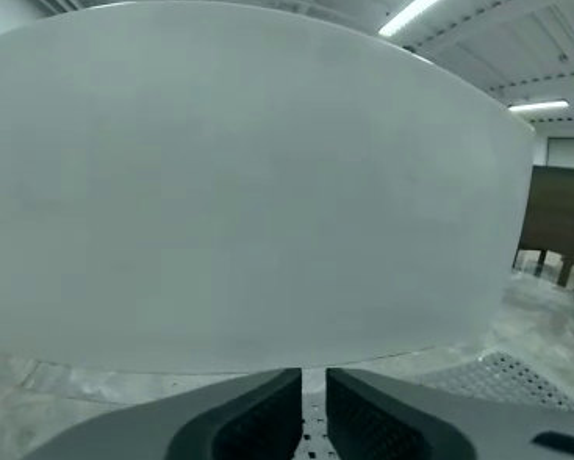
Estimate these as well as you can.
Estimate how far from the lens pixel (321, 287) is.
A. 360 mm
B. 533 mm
A
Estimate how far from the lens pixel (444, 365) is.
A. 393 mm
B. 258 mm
A
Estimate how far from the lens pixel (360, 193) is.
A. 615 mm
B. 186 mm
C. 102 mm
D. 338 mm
D
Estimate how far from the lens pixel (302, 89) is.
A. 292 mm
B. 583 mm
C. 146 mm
A
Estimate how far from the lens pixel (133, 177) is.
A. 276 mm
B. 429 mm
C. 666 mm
A
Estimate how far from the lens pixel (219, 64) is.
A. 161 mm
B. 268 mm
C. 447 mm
B
